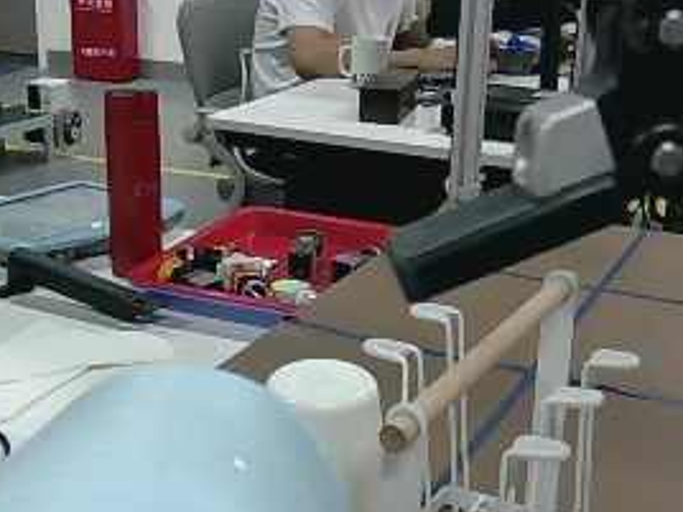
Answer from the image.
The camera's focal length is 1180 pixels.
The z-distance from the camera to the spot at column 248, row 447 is 7 inches.
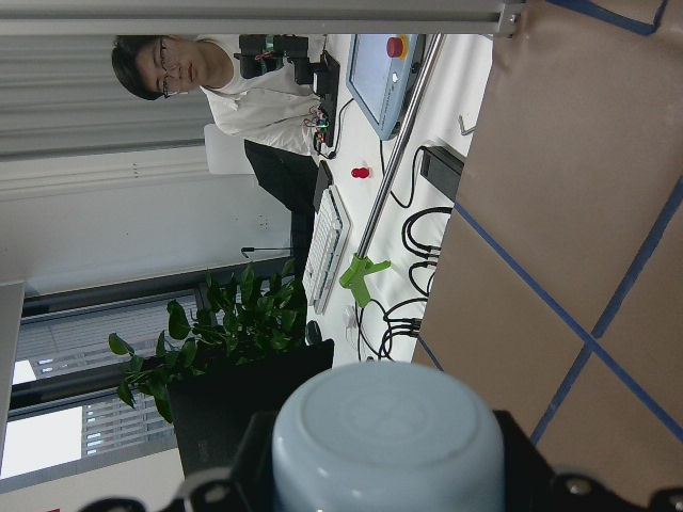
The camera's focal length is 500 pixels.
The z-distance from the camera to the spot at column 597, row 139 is 16 inches.
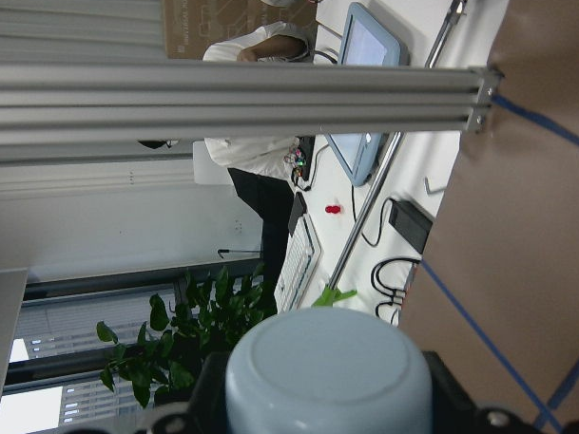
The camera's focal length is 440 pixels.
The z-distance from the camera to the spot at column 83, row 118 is 14 inches.
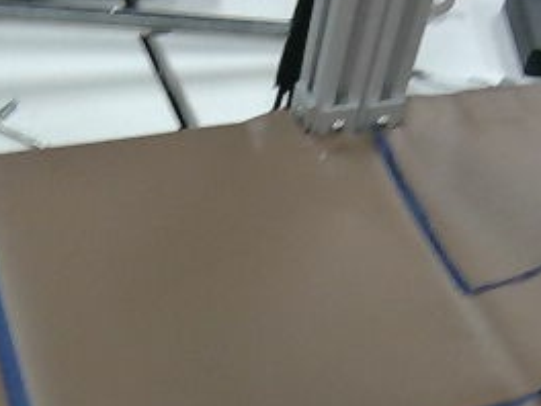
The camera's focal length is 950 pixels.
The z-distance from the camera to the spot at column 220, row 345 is 19 inches.
